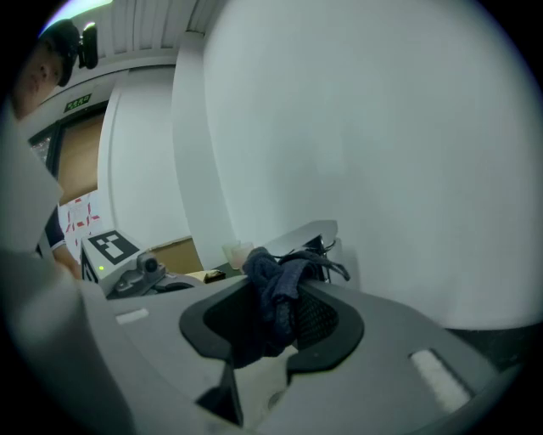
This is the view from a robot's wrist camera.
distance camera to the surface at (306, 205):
0.244 m
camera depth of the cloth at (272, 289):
0.088 m
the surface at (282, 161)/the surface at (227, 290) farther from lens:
The surface at (282, 161)
